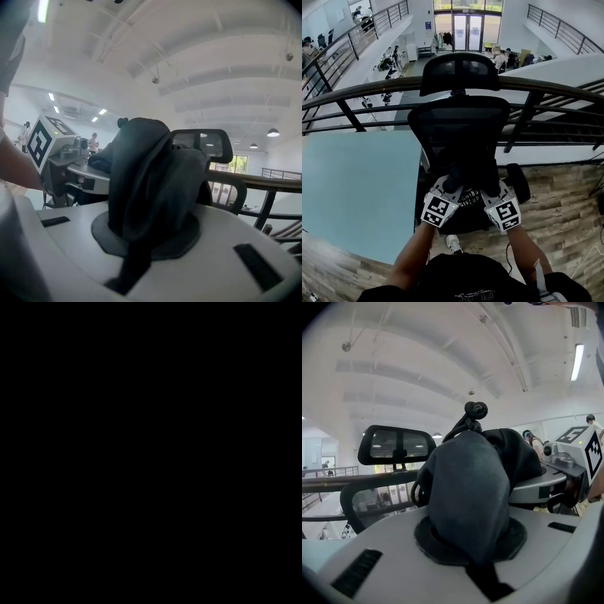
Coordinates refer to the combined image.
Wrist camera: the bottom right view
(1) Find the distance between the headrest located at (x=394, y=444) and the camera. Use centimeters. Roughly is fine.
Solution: Maybe 39 cm.
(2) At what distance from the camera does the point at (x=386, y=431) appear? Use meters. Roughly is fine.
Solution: Estimated at 0.36 m.
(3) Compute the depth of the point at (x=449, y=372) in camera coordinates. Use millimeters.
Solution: Somewhere near 2195 mm.
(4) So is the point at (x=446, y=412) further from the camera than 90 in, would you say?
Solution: Yes
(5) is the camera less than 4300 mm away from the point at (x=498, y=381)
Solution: Yes
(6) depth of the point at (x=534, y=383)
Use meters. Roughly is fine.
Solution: It's roughly 1.77 m from the lens.
